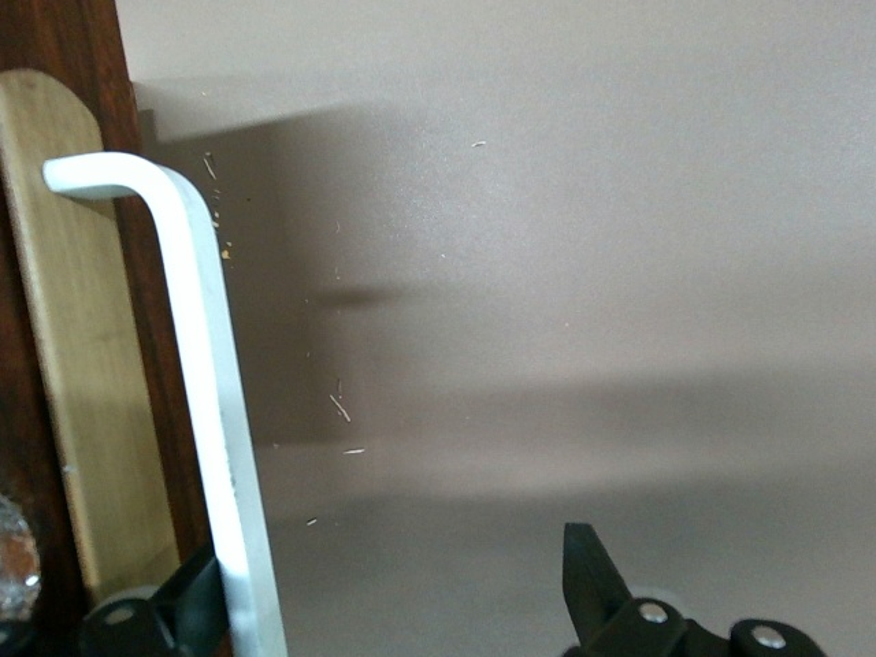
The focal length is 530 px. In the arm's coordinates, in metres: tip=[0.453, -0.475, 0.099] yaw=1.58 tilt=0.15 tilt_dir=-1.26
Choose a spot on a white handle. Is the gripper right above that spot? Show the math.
White handle: pixel (96, 174)
Going straight down, the gripper lands at: (451, 428)
Gap right in the picture ≈ -0.065 m
Gap up in the picture ≈ 0.106 m
Picture right, in the arm's axes = (cos(yaw), sin(yaw)) = (cos(1.58), sin(1.58)) = (-0.009, 1.000)
Picture up, in the arm's axes = (-sin(yaw), cos(yaw)) = (-1.000, -0.009)
Move = gap right * picture right + gap up * picture up = -0.065 * (-0.009, 1.000) + 0.106 * (-1.000, -0.009) = (-0.105, -0.066) m
Target = tip + move = (0.453, -0.475) + (-0.105, -0.066) = (0.348, -0.541) m
Length of the move = sqrt((-0.105)^2 + (-0.066)^2) = 0.124 m
Lined up (within 0.02 m)? 0.124 >= 0.02, so no
